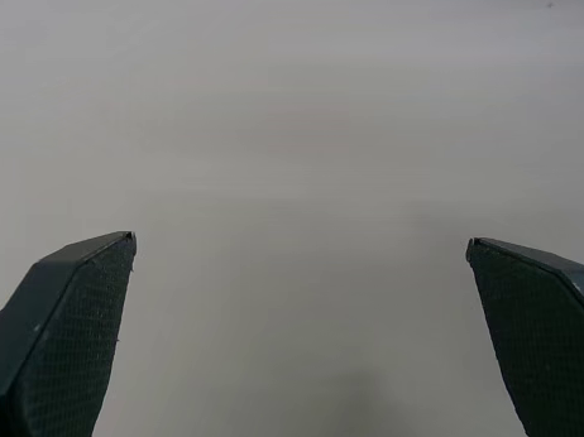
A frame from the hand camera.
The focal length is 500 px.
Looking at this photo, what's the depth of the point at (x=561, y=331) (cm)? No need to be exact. Around 7 cm.
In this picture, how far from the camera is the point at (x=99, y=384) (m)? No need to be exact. Around 0.08 m.
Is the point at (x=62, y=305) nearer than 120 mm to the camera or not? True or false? True.
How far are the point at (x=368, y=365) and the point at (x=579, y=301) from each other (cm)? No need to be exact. Around 5 cm.
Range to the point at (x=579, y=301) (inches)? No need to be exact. Around 3 in.
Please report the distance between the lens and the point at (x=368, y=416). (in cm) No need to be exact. Around 10 cm.
